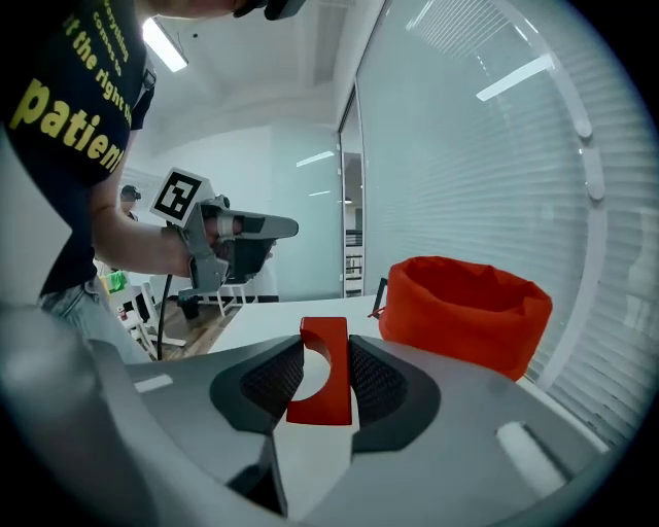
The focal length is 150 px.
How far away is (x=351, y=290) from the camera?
248.2cm

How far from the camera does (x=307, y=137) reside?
1.596 m

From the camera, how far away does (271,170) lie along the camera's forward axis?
1557 mm

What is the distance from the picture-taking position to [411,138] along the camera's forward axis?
0.491 m

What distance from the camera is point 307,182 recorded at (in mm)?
1706

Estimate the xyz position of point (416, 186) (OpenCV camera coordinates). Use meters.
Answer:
(0.331, -0.287, 0.527)

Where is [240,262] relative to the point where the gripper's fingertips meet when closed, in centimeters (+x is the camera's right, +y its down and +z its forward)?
(-12.7, -4.9, 10.4)

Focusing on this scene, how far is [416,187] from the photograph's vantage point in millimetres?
527

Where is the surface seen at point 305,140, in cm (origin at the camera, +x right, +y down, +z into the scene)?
(-31.8, -146.0, 159.8)

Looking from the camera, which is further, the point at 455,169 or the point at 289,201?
the point at 289,201

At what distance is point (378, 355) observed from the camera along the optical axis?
7.1cm

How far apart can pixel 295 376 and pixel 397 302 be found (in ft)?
0.315

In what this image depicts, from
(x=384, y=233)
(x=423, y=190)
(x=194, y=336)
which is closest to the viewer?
(x=423, y=190)

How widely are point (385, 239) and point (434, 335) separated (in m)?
0.787

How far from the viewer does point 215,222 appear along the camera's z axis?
161 millimetres

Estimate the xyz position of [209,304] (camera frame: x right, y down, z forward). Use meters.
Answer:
(-1.828, 0.656, 1.933)

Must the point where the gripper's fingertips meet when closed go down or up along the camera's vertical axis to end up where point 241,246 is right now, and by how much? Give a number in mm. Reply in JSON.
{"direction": "up", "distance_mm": 73}

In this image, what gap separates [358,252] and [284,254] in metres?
1.107

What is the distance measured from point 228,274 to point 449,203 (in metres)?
0.573

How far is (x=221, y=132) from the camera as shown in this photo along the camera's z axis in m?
1.530

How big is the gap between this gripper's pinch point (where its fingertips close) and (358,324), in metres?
0.316

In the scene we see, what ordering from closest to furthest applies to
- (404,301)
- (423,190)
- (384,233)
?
(404,301), (423,190), (384,233)

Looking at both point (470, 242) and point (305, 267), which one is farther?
point (305, 267)

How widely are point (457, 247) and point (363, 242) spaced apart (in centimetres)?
77.5

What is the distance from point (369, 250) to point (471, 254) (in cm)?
73.7

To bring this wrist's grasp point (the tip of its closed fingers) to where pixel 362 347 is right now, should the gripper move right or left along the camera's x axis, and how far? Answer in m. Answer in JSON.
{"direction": "right", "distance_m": 0.025}
